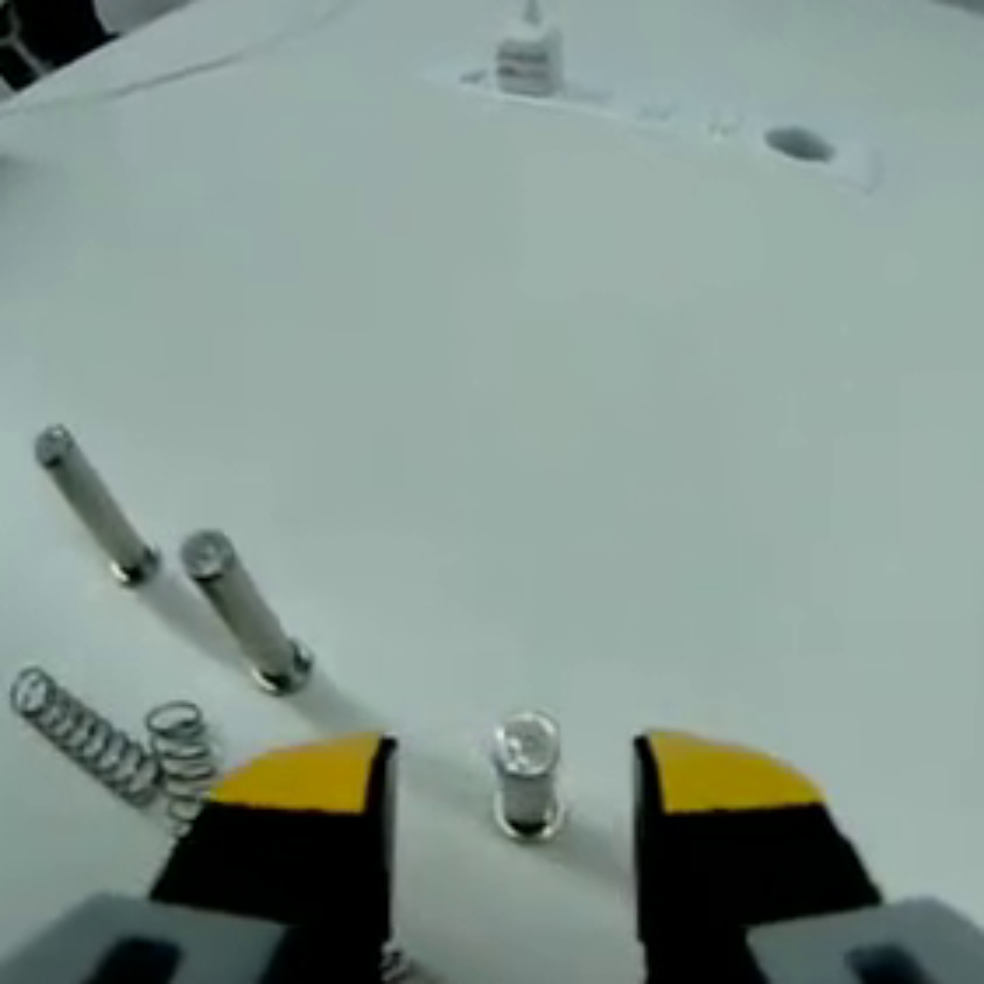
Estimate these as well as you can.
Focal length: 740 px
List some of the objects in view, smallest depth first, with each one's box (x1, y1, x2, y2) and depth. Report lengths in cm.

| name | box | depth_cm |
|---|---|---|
| silver metal pin | [490, 711, 567, 844] | 13.3 |
| silver metal pin | [182, 529, 315, 693] | 13.8 |
| metal spring | [11, 665, 161, 809] | 15.5 |
| metal spring | [144, 700, 217, 837] | 16.3 |
| silver metal pin | [35, 424, 161, 588] | 19.1 |

